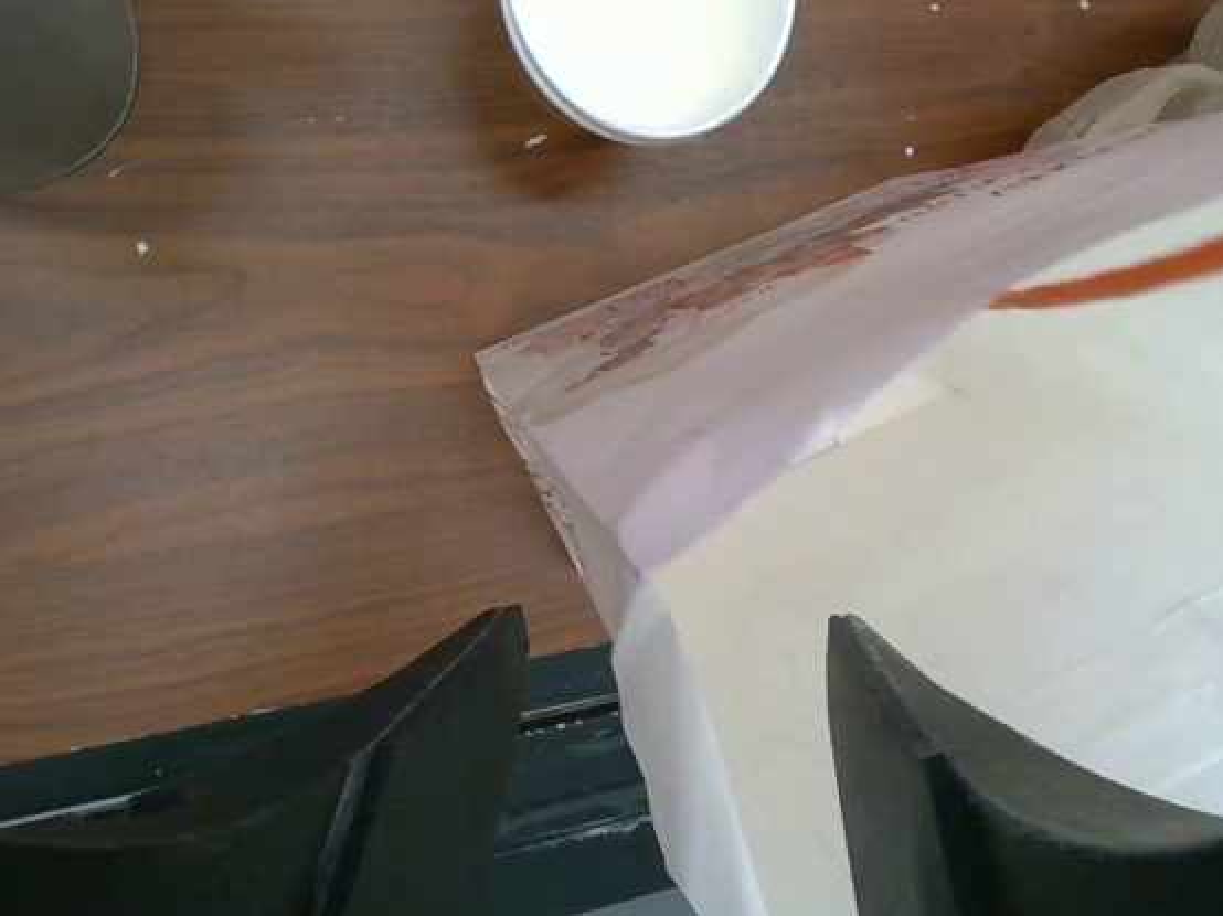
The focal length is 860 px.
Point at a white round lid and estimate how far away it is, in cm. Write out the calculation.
Location: (645, 23)
Endpoints: (513, 45), (787, 45)
Span in pixels = 787 - 513 = 274 px
True span ~ 8.4 cm
Distance = focal length * true span / span in pixels = 860 * 8.4 / 274 = 26.4 cm
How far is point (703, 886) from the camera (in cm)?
16.5
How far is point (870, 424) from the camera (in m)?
0.421
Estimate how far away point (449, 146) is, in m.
0.339
